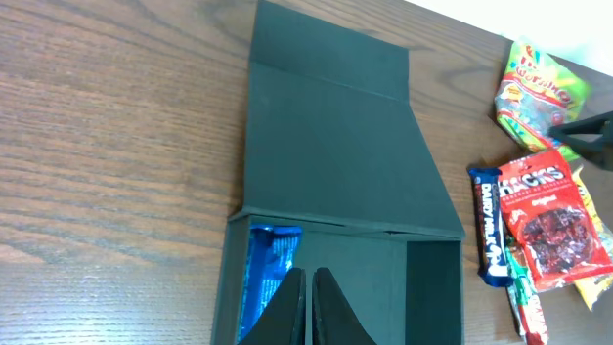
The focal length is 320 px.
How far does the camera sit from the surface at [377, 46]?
0.39 m.
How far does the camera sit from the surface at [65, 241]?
0.24 m.
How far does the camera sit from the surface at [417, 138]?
0.35 m.
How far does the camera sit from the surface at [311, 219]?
0.23 m.
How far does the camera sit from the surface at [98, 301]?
0.24 m.
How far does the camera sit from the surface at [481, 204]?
0.39 m.
